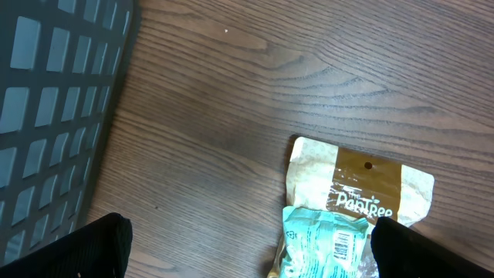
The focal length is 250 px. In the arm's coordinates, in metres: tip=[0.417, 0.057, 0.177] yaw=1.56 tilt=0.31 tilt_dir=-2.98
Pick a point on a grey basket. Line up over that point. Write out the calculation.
Grey basket: pixel (64, 35)
Spot straight below the gripper: (256, 145)
Error right in the picture ≈ -0.113 m
Error up in the picture ≈ 0.086 m
Picture right, in the arm's axes = (cos(yaw), sin(yaw)) = (cos(1.56), sin(1.56)) = (0.011, 1.000)
Picture up, in the arm's axes = (-sin(yaw), cos(yaw)) = (-1.000, 0.011)
Move = error right × picture right + error up × picture up = -0.113 × (0.011, 1.000) + 0.086 × (-1.000, 0.011) = (-0.087, -0.112) m
New position = tip + move = (0.417, 0.057) + (-0.087, -0.112) = (0.330, -0.055) m
Length of the move = √((-0.087)² + (-0.112)²) = 0.142 m
Already lined up (within 0.02 m)? 0.142 ≥ 0.02, so no
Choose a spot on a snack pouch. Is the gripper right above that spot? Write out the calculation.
Snack pouch: pixel (325, 238)
Spot straight below the gripper: (256, 145)
Error right in the picture ≈ 0.068 m
Error up in the picture ≈ -0.079 m
Picture right, in the arm's axes = (cos(yaw), sin(yaw)) = (cos(1.56), sin(1.56)) = (0.011, 1.000)
Picture up, in the arm's axes = (-sin(yaw), cos(yaw)) = (-1.000, 0.011)
Move = error right × picture right + error up × picture up = 0.068 × (0.011, 1.000) + (-0.079) × (-1.000, 0.011) = (0.080, 0.067) m
New position = tip + move = (0.417, 0.057) + (0.080, 0.067) = (0.497, 0.124) m
Length of the move = √(0.080² + 0.067²) = 0.104 m
Lined up (within 0.02 m)? 0.104 ≥ 0.02, so no
